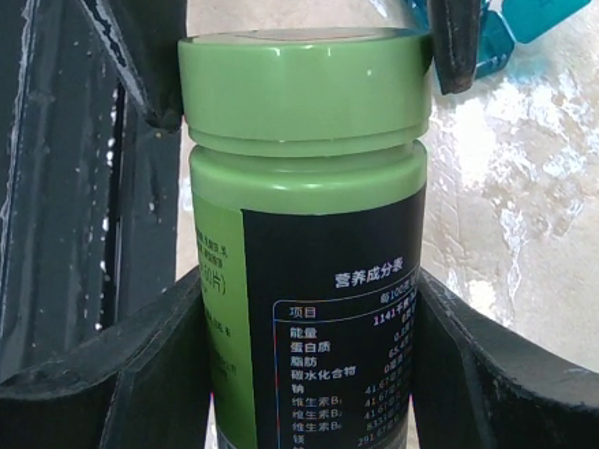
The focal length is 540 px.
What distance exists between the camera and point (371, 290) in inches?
4.00

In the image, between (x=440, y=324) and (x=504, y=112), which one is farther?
(x=504, y=112)

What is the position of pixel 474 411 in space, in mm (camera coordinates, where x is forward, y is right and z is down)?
(82, 27, 29)

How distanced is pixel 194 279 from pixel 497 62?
0.716 ft

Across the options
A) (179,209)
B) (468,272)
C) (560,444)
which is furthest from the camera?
(179,209)

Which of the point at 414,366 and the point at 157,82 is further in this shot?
the point at 414,366

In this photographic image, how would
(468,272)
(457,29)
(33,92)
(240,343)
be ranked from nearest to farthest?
(457,29) → (240,343) → (468,272) → (33,92)

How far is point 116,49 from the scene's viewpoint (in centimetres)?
9.4

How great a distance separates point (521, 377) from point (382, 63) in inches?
2.05

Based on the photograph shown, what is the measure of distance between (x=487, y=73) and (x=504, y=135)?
0.118 ft

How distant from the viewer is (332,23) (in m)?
0.315

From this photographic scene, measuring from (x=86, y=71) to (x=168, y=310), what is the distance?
273mm

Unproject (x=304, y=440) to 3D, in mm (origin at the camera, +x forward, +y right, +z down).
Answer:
(113, 1, 45)

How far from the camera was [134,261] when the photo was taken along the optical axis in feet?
1.007

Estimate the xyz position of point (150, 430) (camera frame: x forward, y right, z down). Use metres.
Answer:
(0.086, -0.024, 0.033)

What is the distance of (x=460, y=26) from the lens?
8.5 cm

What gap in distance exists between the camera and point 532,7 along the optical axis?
0.264 metres

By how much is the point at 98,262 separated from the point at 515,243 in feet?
0.742

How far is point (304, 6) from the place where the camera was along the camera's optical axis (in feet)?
1.053

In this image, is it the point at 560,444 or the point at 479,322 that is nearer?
the point at 560,444

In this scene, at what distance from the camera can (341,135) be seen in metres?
0.088

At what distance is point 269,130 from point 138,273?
9.33 inches

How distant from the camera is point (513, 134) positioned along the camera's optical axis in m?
0.283
